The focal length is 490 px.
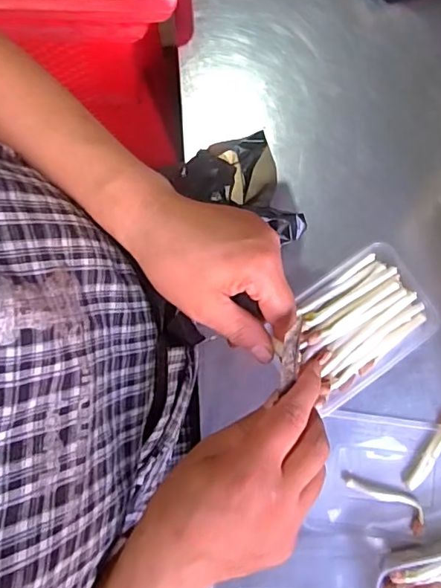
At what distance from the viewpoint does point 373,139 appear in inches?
21.21

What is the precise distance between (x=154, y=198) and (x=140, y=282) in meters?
0.073

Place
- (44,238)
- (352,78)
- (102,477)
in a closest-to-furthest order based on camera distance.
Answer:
1. (44,238)
2. (102,477)
3. (352,78)

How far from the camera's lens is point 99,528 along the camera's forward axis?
0.307 metres

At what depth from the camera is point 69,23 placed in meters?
0.565

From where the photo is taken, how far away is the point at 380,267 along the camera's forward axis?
0.501 m

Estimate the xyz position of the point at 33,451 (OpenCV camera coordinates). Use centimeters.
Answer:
(-8.4, 7.0, 27.1)

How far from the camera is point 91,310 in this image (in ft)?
1.000

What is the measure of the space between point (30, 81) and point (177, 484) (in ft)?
0.829

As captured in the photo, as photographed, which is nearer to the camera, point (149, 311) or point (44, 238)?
point (44, 238)

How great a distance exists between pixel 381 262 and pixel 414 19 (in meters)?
0.318

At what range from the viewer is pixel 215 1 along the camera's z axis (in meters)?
0.568

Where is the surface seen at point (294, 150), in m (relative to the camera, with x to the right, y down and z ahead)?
(0.088, -0.171, 0.551)

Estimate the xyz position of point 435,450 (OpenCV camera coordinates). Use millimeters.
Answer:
(223, 156, 505)

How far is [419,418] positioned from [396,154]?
0.294m

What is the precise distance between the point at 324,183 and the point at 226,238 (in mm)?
294

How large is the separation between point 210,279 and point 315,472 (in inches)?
5.08

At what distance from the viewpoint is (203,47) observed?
0.567 metres

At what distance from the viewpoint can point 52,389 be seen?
10.91 inches

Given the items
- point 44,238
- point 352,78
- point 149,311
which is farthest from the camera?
point 352,78

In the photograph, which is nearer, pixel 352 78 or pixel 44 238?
pixel 44 238

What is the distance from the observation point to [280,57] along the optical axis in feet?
1.822

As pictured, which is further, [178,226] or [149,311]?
[149,311]
